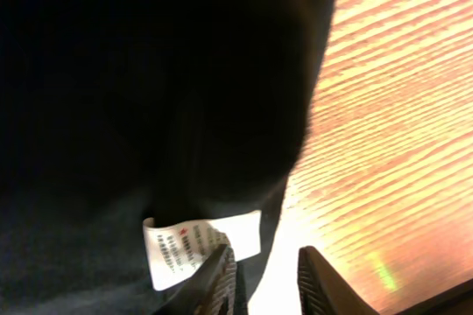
**Question:** Camera-to-small white tag @ (181, 244) range in centimetres? Answer in JSON.
**Answer:** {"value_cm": 11.7}

**Question:** For alignment with the small white tag @ (181, 244), would you move the gripper left or right? Answer in JSON.
**Answer:** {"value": "left"}

